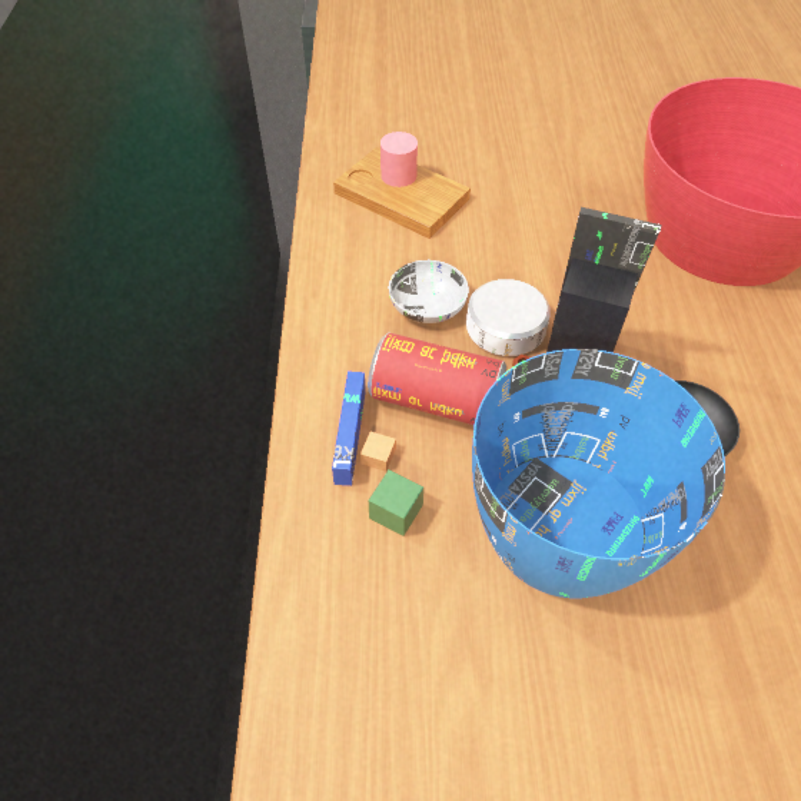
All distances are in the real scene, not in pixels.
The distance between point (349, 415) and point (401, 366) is 7 cm.
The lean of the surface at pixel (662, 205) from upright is 15 degrees.
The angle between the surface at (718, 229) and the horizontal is 78 degrees.
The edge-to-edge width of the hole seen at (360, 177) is 3 cm.
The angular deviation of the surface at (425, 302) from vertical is 90 degrees.
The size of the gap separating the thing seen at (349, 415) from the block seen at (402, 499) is 3 cm.
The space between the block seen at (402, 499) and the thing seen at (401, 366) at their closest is 8 cm.
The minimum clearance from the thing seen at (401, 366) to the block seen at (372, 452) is 4 cm.
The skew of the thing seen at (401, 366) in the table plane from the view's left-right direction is 18 degrees.
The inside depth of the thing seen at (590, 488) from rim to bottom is 13 cm.
